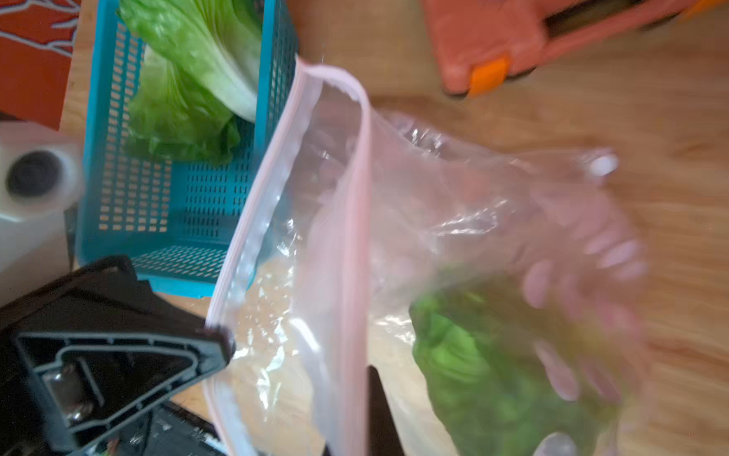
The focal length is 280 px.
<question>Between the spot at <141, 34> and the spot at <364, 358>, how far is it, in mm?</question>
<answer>approx. 363 millimeters</answer>
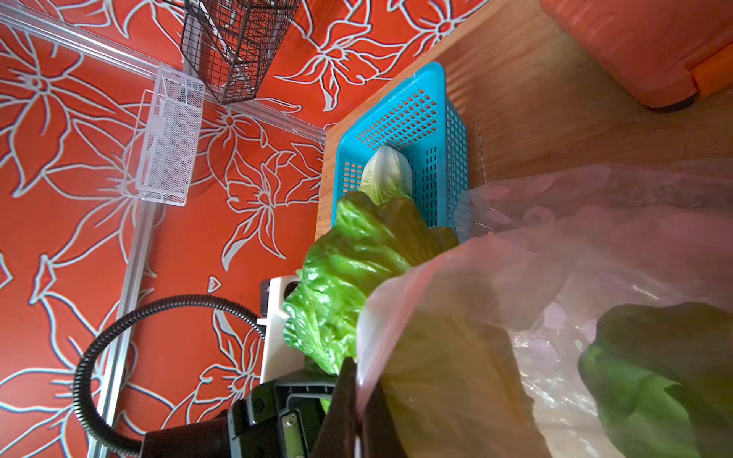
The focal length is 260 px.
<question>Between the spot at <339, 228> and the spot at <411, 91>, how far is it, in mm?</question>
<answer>approx. 301 millimeters</answer>
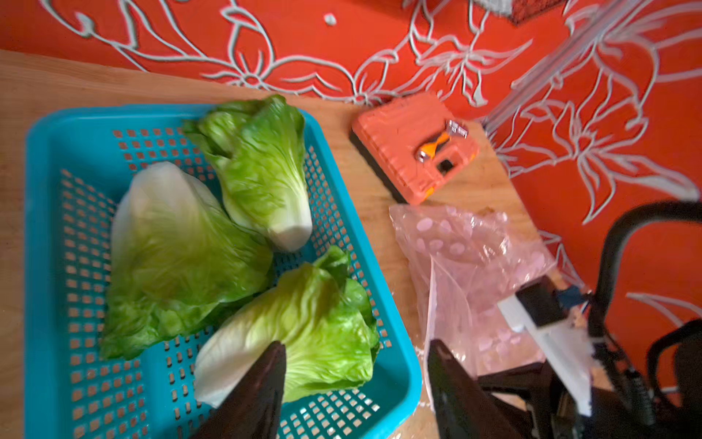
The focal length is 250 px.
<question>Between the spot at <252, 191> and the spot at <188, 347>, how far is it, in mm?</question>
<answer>approx. 177 millimeters</answer>
